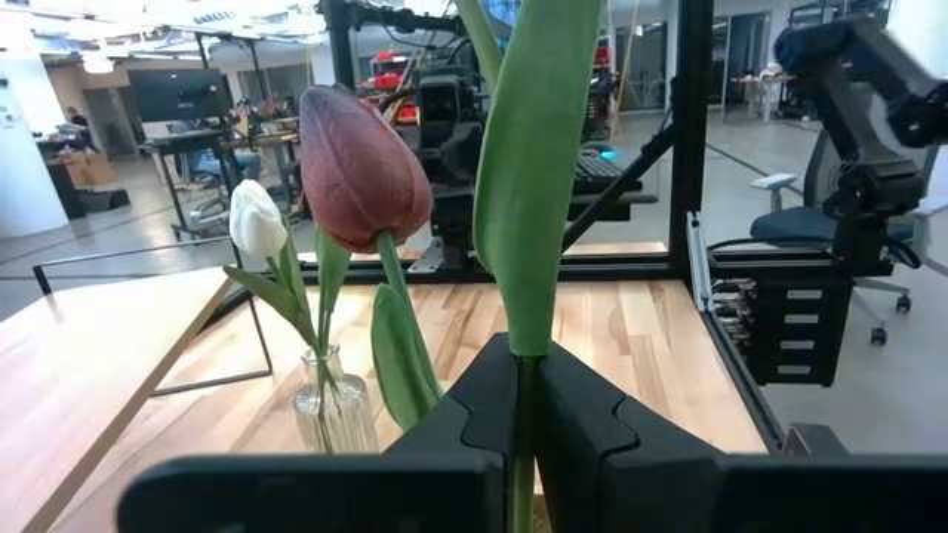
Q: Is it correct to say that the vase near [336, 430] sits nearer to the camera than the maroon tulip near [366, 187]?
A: no
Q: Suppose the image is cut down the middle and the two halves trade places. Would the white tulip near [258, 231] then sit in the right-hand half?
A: yes
